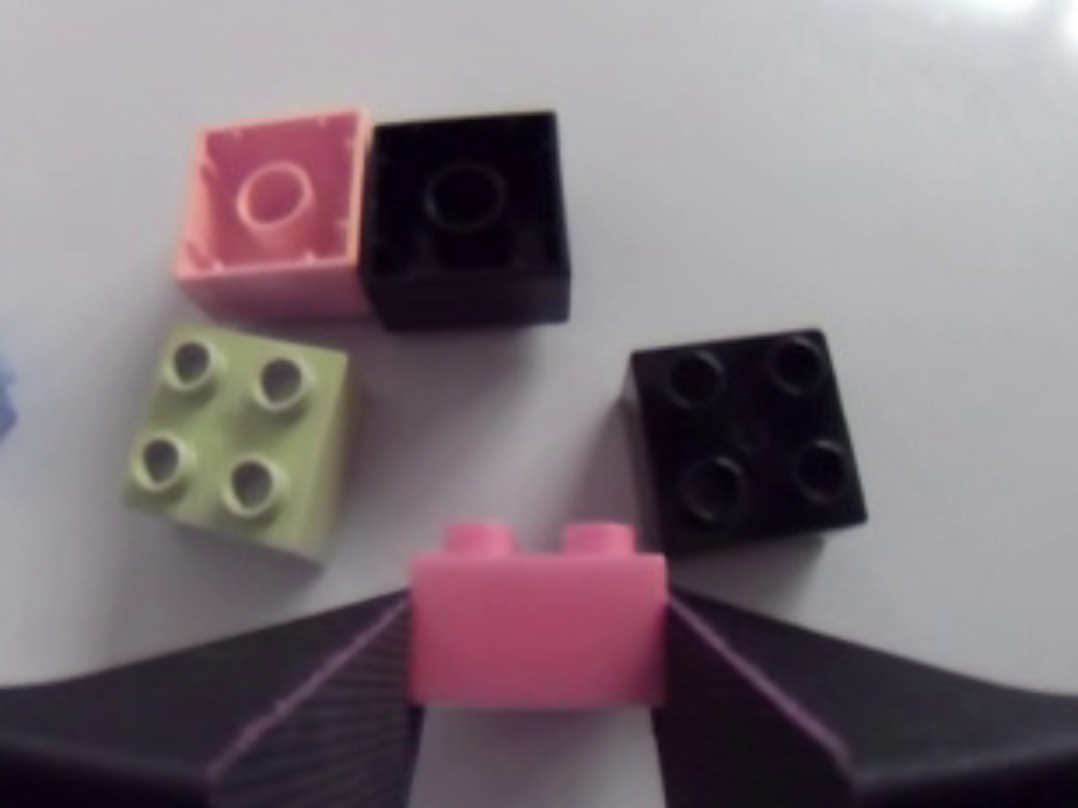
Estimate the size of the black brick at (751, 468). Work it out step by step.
Actual size ≈ 3.1 cm
Edge pixels: (730, 339), (764, 539)
Size in pixels = √((764 − 730)² + (539 − 339)²) = 203 px
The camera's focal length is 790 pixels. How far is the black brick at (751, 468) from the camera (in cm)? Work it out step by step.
Distance from the camera = focal length × actual size ÷ size in pixels = 790 × 3.1 ÷ 203 = 12.1 cm
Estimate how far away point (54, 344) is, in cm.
14.2
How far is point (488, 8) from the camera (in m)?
0.165
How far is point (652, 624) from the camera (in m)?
0.093
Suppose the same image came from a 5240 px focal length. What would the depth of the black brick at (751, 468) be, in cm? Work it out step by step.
Distance from the camera = focal length × actual size ÷ size in pixels = 5240 × 3.1 ÷ 203 = 80.0 cm
